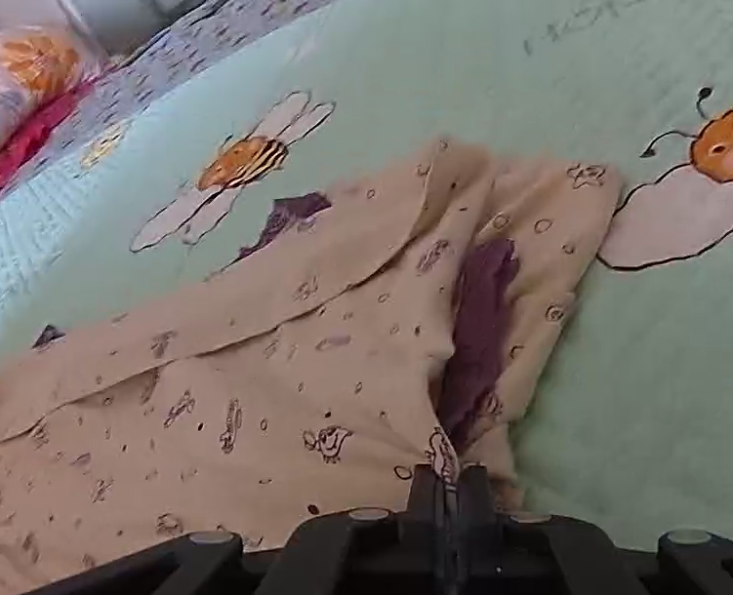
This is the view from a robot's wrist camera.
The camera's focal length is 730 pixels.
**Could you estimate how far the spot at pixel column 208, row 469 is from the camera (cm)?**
22.6 cm

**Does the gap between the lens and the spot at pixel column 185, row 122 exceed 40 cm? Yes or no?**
yes

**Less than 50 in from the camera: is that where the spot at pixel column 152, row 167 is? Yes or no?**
yes

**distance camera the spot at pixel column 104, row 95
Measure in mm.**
1343 mm

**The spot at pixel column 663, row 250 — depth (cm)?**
22.5 cm

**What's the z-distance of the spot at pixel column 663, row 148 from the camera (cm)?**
26.7 cm

